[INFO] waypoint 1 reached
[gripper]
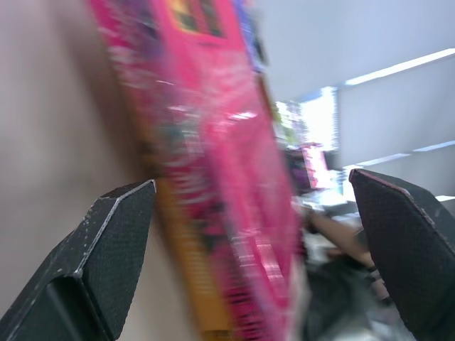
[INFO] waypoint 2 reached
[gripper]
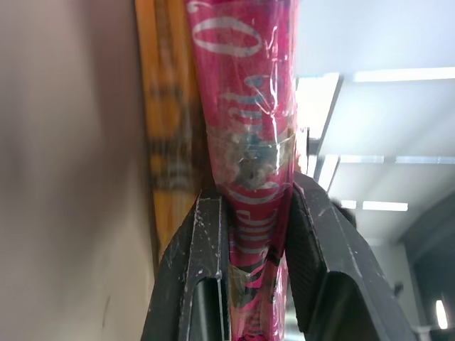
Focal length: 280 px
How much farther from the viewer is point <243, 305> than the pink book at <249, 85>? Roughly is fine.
Approx. 38 mm.
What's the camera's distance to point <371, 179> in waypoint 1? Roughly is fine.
Approx. 90 mm.
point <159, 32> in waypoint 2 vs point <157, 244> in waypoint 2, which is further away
Point <157, 244> in waypoint 2.
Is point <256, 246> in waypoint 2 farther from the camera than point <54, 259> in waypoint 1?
Yes.
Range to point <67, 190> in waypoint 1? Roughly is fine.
Approx. 103 mm.
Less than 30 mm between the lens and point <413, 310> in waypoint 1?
No.
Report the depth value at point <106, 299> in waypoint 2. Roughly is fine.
Approx. 91 mm.
